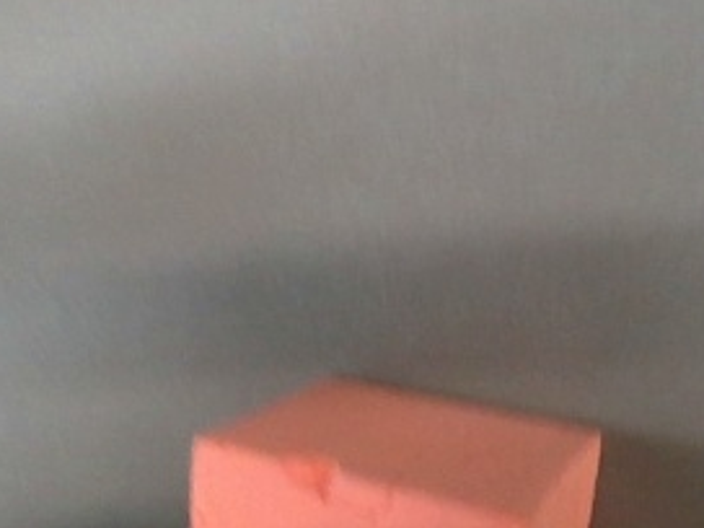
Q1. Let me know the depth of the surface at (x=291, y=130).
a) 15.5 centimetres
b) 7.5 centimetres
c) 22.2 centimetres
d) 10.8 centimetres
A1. c) 22.2 centimetres

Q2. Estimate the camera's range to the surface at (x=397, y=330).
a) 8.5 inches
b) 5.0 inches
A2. a) 8.5 inches

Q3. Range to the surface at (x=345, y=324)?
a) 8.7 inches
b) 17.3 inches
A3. a) 8.7 inches

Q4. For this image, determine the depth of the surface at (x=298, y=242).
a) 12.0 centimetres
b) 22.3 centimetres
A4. b) 22.3 centimetres

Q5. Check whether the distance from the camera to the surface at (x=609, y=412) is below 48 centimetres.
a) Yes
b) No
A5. a) Yes

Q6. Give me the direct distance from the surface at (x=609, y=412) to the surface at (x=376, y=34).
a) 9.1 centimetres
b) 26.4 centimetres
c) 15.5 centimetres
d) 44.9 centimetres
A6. a) 9.1 centimetres

